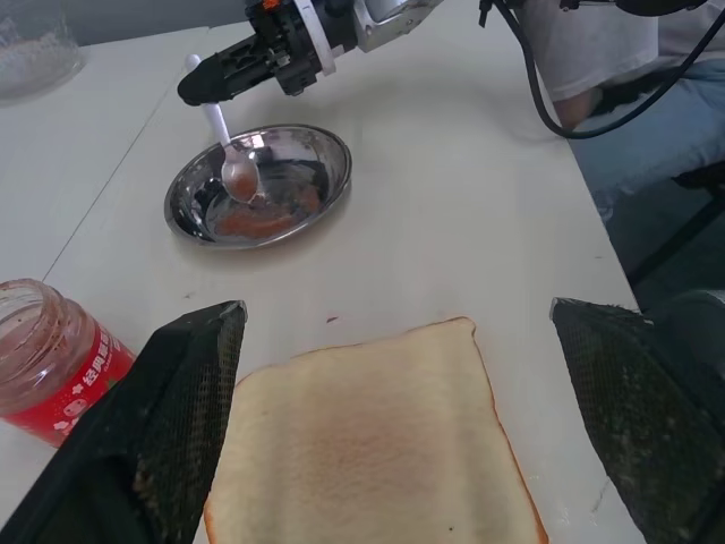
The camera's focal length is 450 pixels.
- what is the distance from camera to the spoon at (232,158) minus the distance to the spot at (349,270)
Tell me briefly.
- It's 5.6 centimeters farther away.
- Find which of the spot at (401,302) and the spot at (150,229) lies farther from the camera. Tell me briefly.
- Looks like the spot at (150,229).
- How long would a straight line from the spot at (349,270) to the spoon at (232,158) be? Tell me briefly.
- Looks like 13.6 centimeters.
- Looking at this photo, would you say the spot at (386,482) is nearer to the camera than the spot at (332,153)? Return a boolean.
- true
